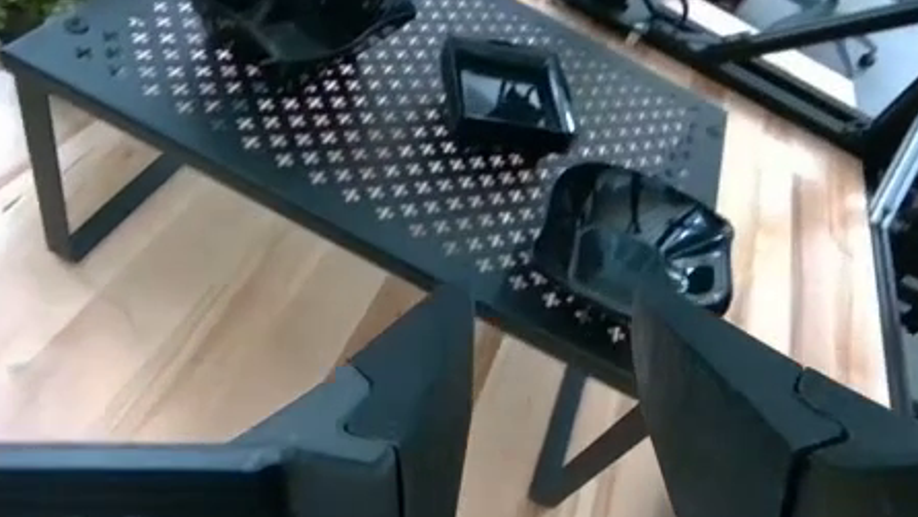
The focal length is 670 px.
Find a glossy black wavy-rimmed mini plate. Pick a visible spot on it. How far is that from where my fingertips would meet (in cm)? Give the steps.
Where the fingertips would meet: at (566, 316), depth ≈ 11.0 cm
Glossy black wavy-rimmed mini plate: at (630, 231), depth ≈ 30.8 cm
Ahead = object depth - fingertip depth = 30.8 - 11.0 = 19.8 cm
Right of the fingertips ≈ 4.8 cm
Down from the fingertips ≈ -0.4 cm
Straight-line distance = sqrt(ahead^2 + right^2 + down^2) = sqrt(19.8^2 + 4.8^2 + (-0.4)^2) = 20.4 cm
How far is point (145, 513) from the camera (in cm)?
3.5
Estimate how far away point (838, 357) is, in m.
0.556
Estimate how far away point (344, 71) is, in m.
0.335
